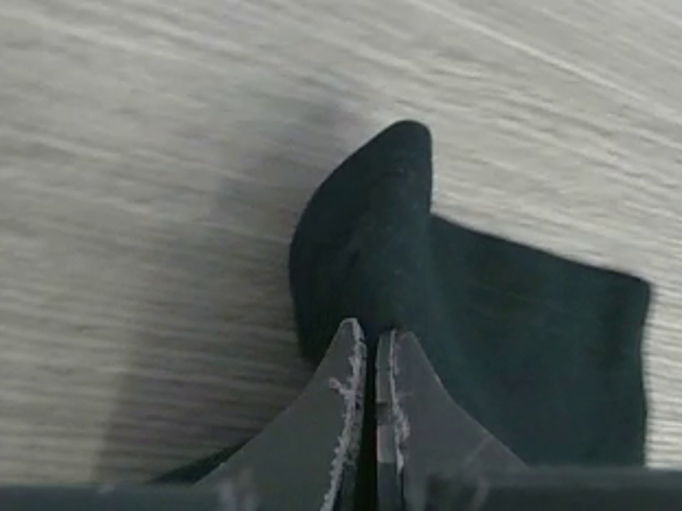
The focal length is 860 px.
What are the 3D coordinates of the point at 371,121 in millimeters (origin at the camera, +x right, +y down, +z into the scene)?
(8, -35, 222)

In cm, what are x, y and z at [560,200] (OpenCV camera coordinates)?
(6.4, -1.6, 24.7)

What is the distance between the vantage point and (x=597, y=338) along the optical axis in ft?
0.823

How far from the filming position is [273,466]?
0.282 feet

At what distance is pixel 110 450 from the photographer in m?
0.194

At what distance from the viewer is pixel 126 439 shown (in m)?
0.196

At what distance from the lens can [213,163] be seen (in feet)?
0.672

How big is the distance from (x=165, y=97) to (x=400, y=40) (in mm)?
65

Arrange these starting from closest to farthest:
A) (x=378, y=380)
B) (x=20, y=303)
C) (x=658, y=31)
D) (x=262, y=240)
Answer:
(x=378, y=380), (x=20, y=303), (x=262, y=240), (x=658, y=31)

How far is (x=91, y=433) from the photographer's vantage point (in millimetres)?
193

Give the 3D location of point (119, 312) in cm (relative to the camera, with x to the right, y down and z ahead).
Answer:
(-4.9, 1.3, 19.5)

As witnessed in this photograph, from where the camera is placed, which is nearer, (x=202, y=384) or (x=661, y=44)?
(x=202, y=384)

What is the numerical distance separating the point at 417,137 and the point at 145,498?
0.185 metres

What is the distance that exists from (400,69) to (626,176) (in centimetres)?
8.2

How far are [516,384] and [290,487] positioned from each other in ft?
0.547

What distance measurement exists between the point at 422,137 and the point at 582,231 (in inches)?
2.58

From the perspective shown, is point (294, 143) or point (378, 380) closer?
point (378, 380)

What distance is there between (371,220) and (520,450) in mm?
85

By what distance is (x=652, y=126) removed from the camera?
0.262 m

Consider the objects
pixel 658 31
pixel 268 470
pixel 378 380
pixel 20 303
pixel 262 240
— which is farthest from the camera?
pixel 658 31

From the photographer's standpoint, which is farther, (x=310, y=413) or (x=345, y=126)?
(x=345, y=126)

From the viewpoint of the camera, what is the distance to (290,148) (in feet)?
0.698

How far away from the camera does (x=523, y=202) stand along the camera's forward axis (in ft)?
0.792
